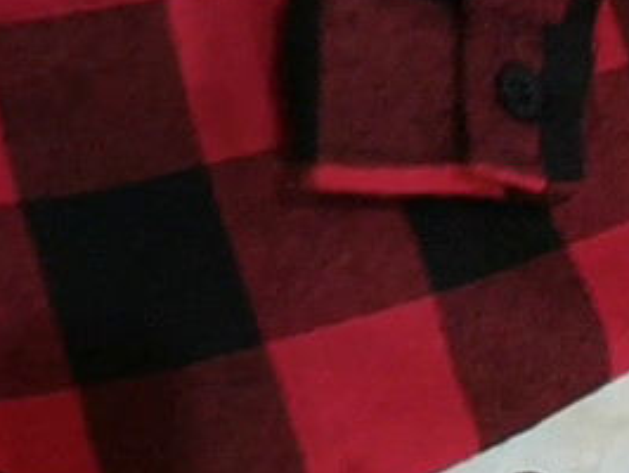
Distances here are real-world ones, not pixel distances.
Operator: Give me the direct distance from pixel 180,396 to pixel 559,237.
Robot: ~9.5 cm
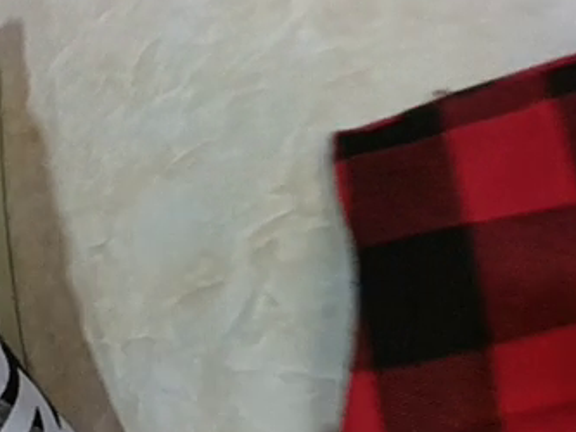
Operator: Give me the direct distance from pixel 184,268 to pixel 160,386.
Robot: ~4.9 cm
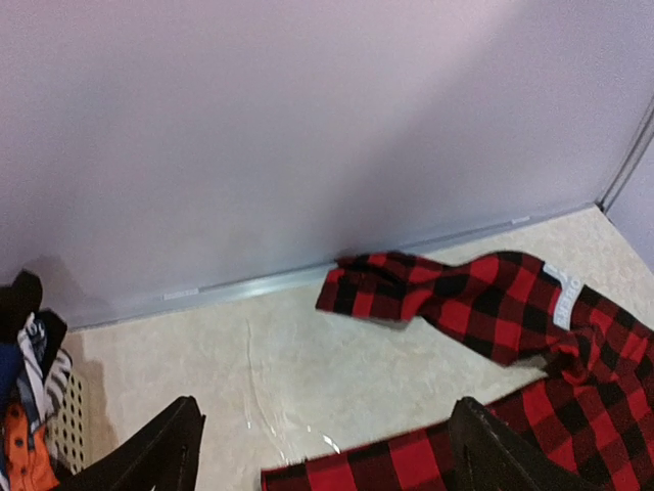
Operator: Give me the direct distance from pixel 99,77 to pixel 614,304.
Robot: ~63.0 cm
